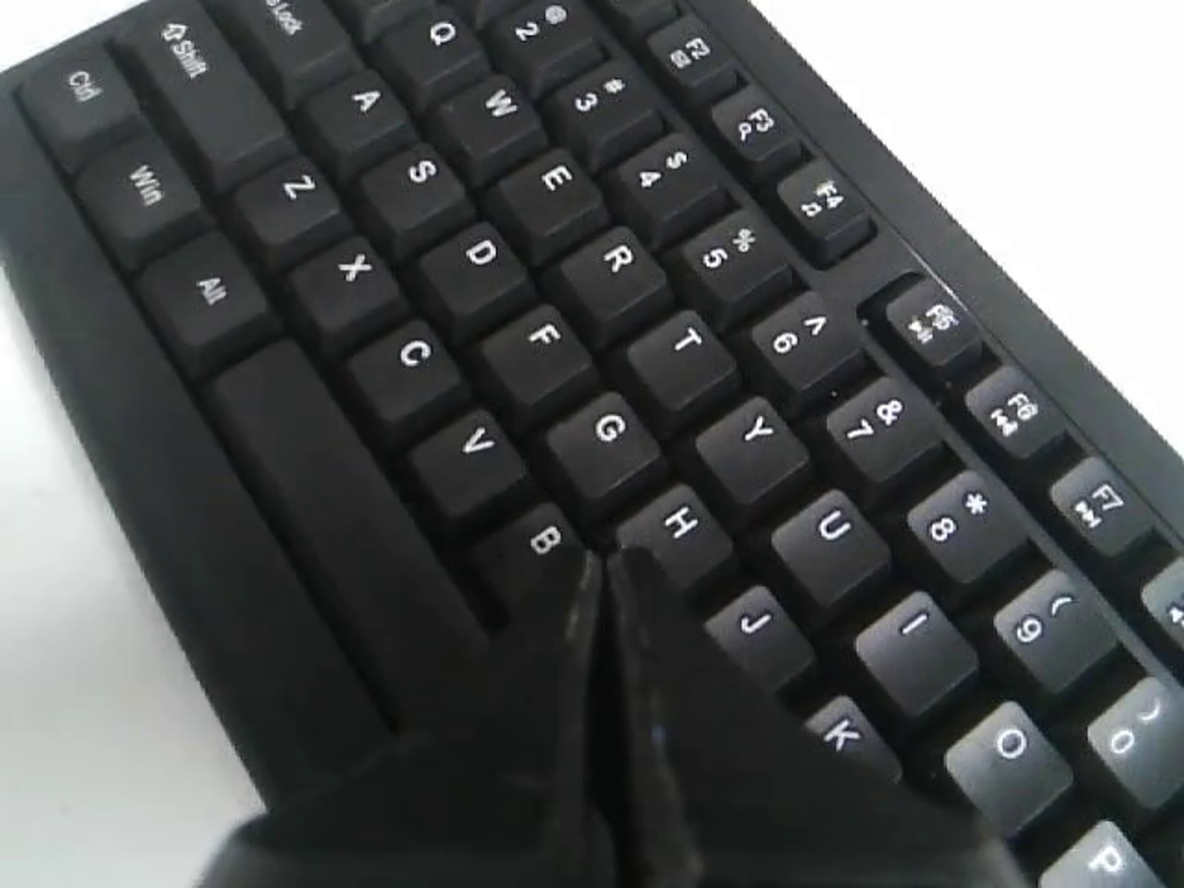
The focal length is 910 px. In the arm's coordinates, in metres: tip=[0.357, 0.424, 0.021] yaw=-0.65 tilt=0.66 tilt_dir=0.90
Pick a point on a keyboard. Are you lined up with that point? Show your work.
Keyboard: at (417, 296)
Where the gripper would land if it went straight down: (597, 665)
Gap right in the picture ≈ -0.031 m
Gap up in the picture ≈ 0.059 m
Picture right, in the arm's axes = (cos(yaw), sin(yaw)) = (cos(-0.65), sin(-0.65)) = (0.796, -0.605)
Picture up, in the arm's axes = (-sin(yaw), cos(yaw)) = (0.605, 0.796)
Move = gap right × picture right + gap up × picture up = -0.031 × (0.796, -0.605) + 0.059 × (0.605, 0.796) = (0.011, 0.066) m
Goal = tip + move = (0.357, 0.424) + (0.011, 0.066) = (0.368, 0.490) m
Distance to move = √(0.011² + 0.066²) = 0.067 m
Lined up (within 0.02 m)? 0.067 ≥ 0.02, so no
